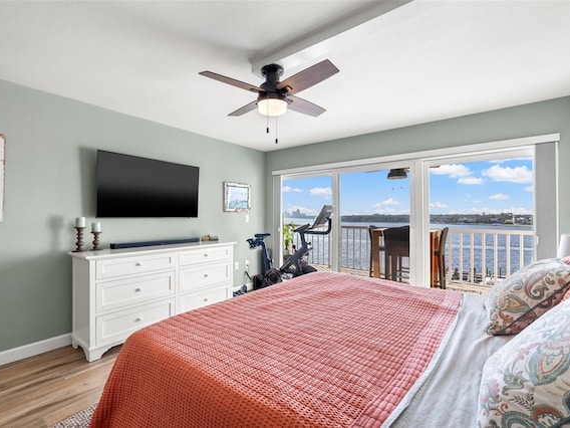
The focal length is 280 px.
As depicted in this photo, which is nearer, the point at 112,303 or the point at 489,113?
the point at 112,303

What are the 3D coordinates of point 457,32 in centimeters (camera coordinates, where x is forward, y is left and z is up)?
(177, -107, 113)

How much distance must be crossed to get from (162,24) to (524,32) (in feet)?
7.38

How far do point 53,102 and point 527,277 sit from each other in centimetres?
383

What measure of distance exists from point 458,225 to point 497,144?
1.03 m

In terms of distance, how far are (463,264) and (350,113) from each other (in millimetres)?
2560

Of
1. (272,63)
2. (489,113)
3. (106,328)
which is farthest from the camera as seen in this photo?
(489,113)

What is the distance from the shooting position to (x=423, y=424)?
0.73 metres

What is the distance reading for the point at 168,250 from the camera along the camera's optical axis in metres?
2.95

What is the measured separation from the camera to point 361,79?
2.36 m

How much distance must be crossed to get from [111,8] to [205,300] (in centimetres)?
285

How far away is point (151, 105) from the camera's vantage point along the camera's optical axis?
9.58ft

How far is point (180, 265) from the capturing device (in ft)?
10.1

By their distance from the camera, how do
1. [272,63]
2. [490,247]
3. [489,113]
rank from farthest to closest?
1. [490,247]
2. [489,113]
3. [272,63]

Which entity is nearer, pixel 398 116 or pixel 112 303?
pixel 112 303

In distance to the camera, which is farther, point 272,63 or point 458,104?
point 458,104

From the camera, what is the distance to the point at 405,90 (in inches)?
101

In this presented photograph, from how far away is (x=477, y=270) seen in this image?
12.4ft

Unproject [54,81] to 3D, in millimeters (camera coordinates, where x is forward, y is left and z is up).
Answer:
(2385, 1999, 1144)

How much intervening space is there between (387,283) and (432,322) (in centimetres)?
74

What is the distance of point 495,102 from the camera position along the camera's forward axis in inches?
113

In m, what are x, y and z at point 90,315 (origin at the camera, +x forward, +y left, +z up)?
(2.41, 1.70, -0.89)

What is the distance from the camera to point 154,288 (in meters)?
2.84
